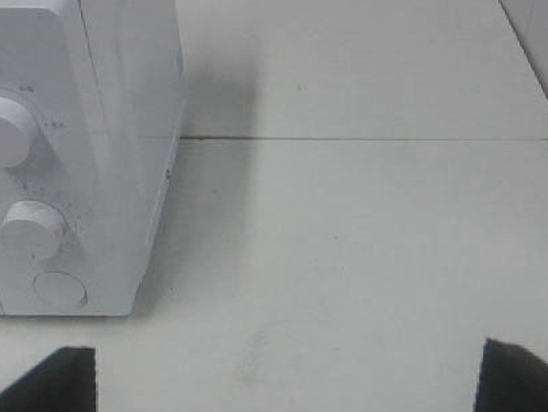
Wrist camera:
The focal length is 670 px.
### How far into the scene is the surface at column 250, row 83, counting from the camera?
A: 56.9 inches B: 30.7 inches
B

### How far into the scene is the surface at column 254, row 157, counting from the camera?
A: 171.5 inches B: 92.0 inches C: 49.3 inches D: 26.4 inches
D

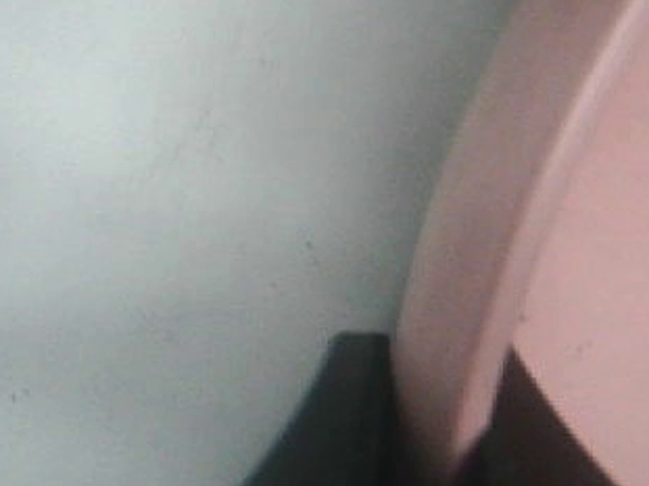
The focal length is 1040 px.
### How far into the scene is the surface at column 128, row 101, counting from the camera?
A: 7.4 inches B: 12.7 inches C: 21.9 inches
A

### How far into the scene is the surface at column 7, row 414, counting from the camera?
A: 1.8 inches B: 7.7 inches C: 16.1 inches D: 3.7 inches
B

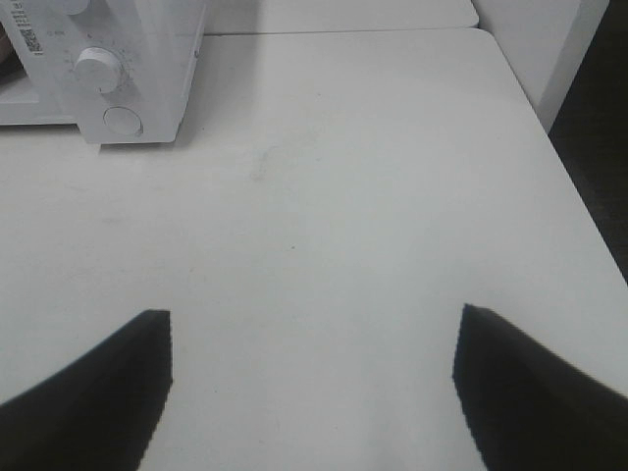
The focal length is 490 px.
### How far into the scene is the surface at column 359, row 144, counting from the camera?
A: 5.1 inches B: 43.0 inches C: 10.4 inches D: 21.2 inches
D

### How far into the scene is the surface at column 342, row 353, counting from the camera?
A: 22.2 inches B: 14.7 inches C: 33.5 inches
B

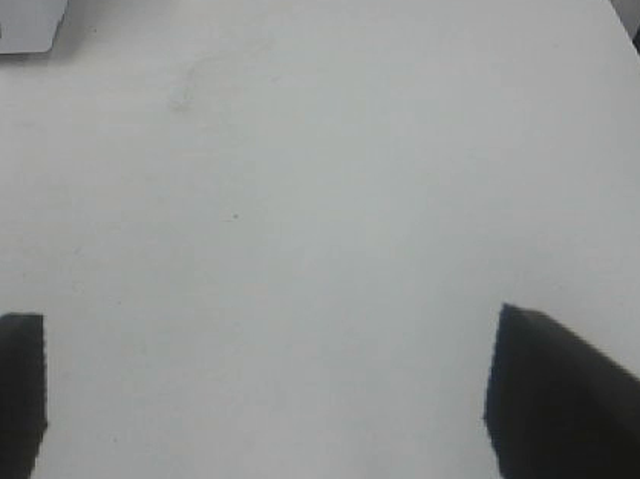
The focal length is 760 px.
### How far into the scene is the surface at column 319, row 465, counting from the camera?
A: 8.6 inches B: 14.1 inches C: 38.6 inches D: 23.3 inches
B

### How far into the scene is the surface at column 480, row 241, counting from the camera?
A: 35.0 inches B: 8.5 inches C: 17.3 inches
C

